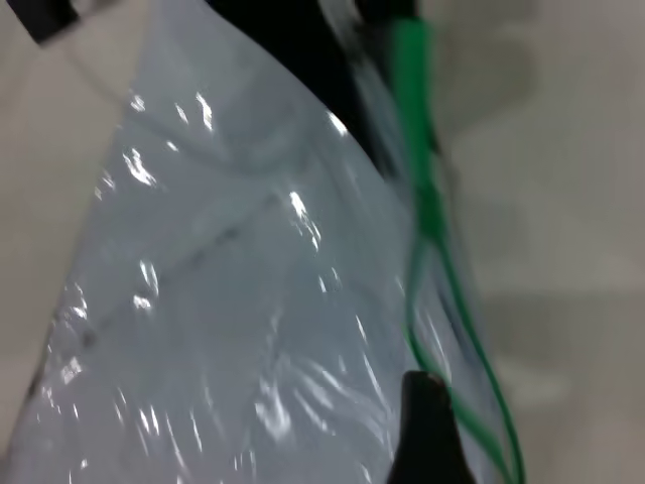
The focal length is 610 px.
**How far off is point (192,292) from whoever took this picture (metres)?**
0.285

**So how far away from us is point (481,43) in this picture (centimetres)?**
27.0

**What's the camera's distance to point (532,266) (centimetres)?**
25.4

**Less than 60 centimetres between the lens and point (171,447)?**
yes

